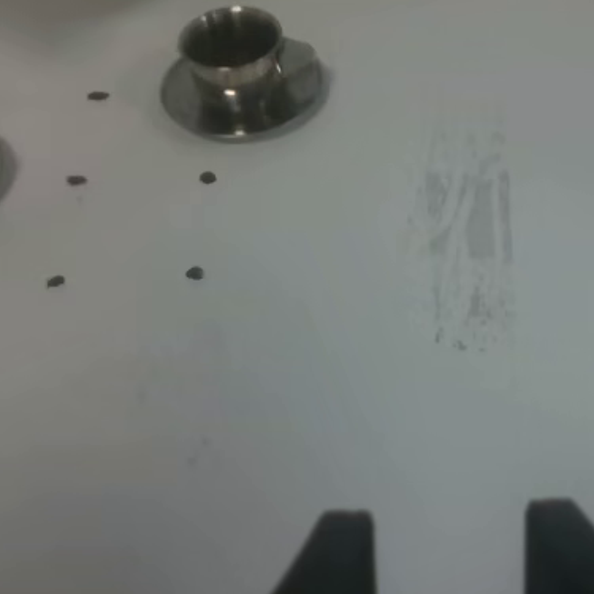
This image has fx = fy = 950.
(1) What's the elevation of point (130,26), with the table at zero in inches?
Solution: 0.0in.
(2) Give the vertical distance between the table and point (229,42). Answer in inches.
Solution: 1.1in.
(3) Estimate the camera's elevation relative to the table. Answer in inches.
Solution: 13.6in.
